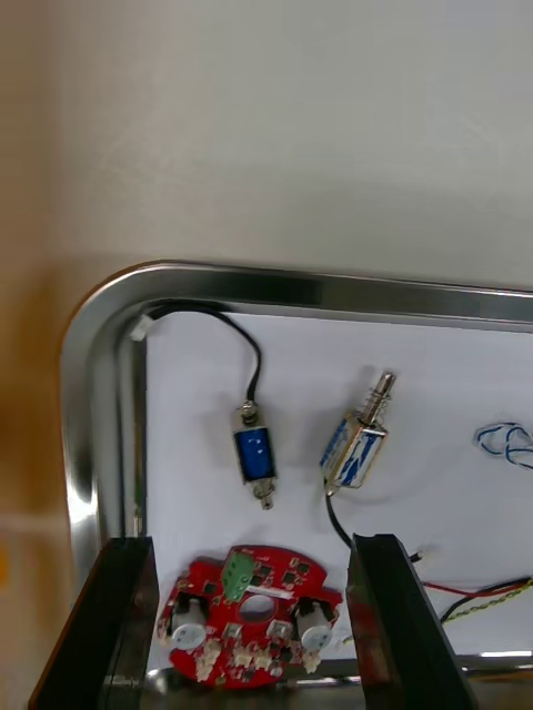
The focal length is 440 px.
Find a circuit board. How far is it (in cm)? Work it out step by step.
Pixel: (255, 637)
Edges: (173, 590), (321, 643)
Size in pixels = √((321 - 173)² + (643 - 590)²) = 157 px
Actual size ≈ 7.7 cm
Depth = focal length · actual size / size in pixels = 440 · 7.7 / 157 = 21.6 cm
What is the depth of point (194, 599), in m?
0.210
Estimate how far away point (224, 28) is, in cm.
13.5
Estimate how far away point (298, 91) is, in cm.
14.3
